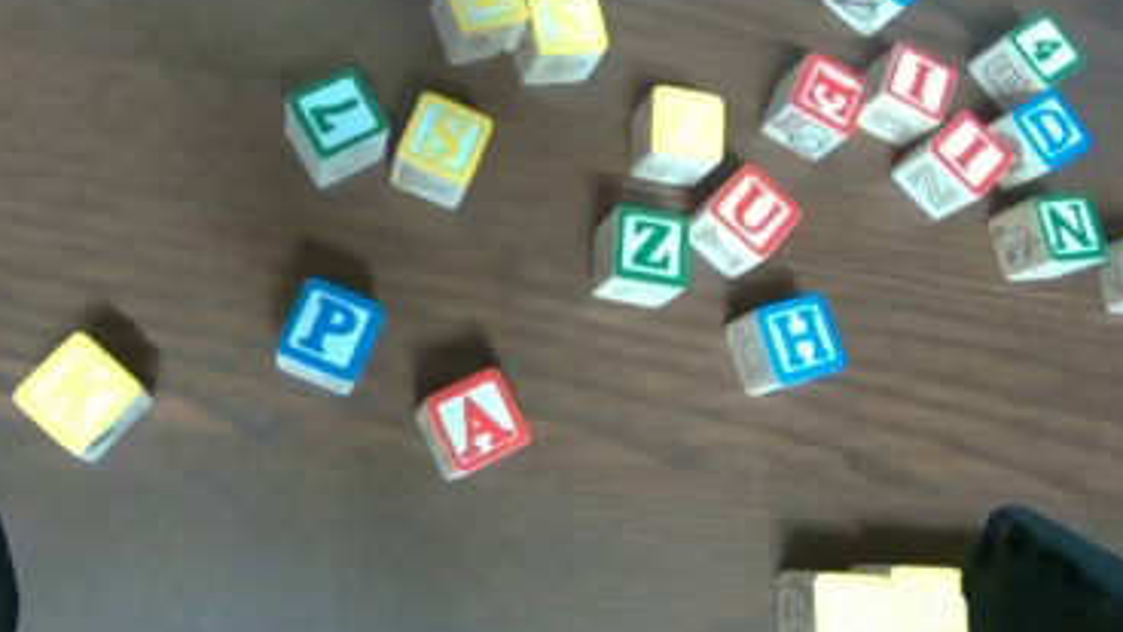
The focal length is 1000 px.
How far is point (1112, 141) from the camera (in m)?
0.477
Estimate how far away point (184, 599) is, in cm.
34.1
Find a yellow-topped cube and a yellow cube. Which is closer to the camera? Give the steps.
Yellow-topped cube: pixel (480, 10), depth ≈ 40.2 cm
Yellow cube: pixel (86, 398), depth ≈ 32.8 cm
Comparison: 32.8 < 40.2
Answer: yellow cube
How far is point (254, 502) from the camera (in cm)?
35.6
